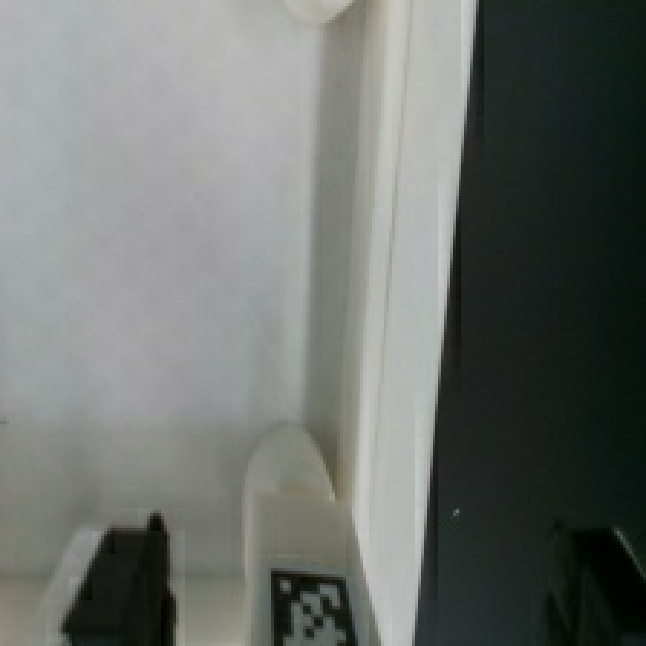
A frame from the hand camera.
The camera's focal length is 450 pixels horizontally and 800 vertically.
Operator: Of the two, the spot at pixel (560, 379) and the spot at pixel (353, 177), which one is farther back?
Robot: The spot at pixel (560, 379)
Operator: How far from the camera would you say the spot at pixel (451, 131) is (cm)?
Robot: 14.5 centimeters
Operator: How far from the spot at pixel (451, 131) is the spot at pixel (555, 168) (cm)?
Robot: 6.8 centimeters
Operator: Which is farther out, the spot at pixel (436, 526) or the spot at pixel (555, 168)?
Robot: The spot at pixel (436, 526)
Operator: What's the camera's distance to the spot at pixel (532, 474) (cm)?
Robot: 22.0 centimeters
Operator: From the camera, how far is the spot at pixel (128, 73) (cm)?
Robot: 14.9 centimeters
